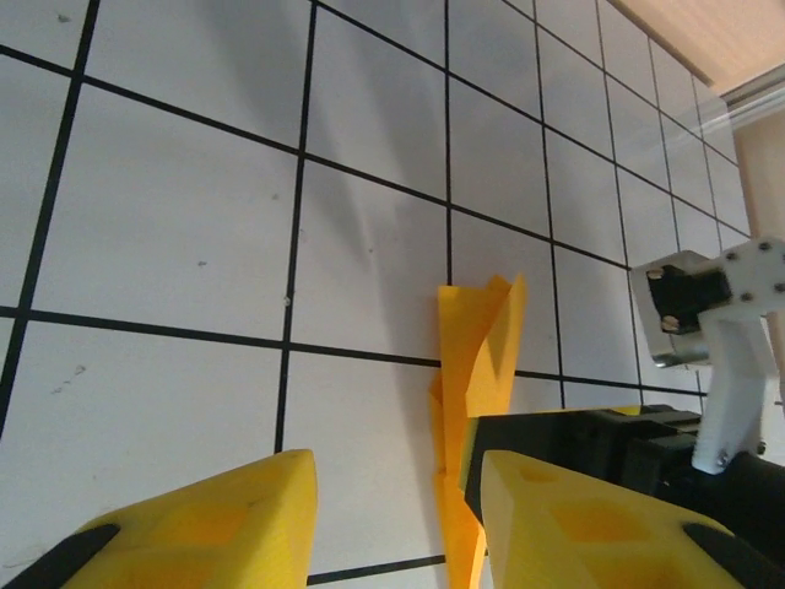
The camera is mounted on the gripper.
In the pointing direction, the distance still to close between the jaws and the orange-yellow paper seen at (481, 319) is 18.3 centimetres.
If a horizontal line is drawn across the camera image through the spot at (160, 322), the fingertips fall below it.
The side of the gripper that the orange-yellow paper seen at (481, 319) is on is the right.
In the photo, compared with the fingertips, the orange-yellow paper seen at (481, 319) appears higher.
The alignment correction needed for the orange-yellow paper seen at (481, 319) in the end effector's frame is 5.1 centimetres right and 6.7 centimetres down.
